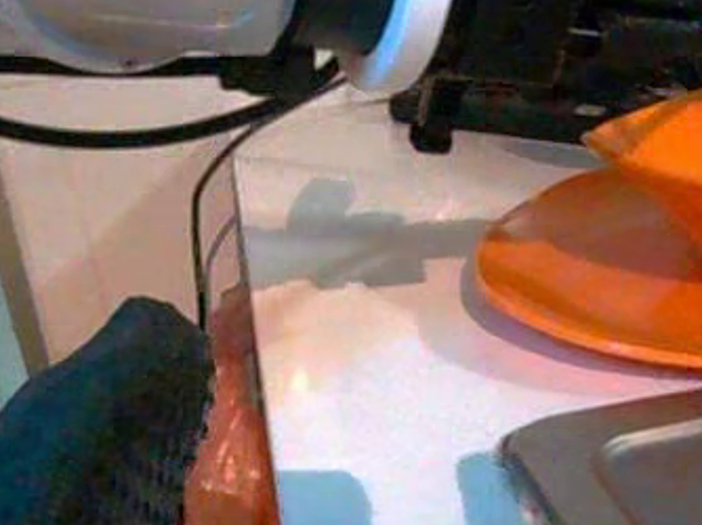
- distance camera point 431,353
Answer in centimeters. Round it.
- The camera is 32 cm from point 431,353.
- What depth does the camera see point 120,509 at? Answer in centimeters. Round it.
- 8 cm.
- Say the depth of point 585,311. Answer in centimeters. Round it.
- 32 cm or so.
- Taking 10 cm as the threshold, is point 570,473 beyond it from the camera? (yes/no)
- yes
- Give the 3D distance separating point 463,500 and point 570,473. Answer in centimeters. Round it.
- The distance is about 3 cm.
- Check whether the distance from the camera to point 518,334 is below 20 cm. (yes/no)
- no
